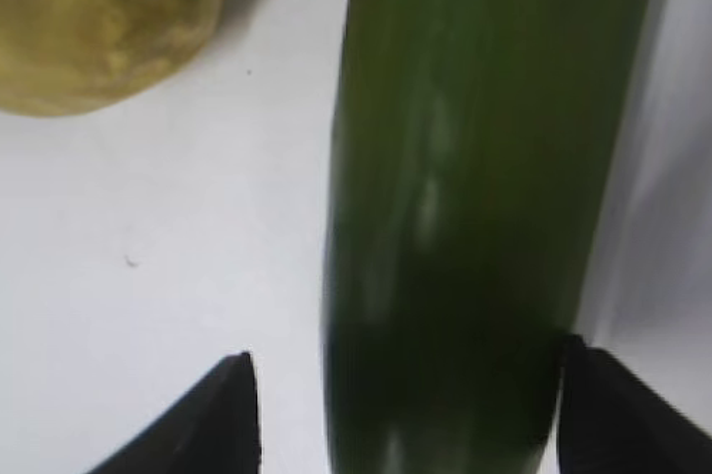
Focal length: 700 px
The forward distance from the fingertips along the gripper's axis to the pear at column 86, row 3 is 0.022 metres.
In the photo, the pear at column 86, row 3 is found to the left of the gripper.
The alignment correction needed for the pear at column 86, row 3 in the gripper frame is 0.051 metres left and 0.062 metres up.
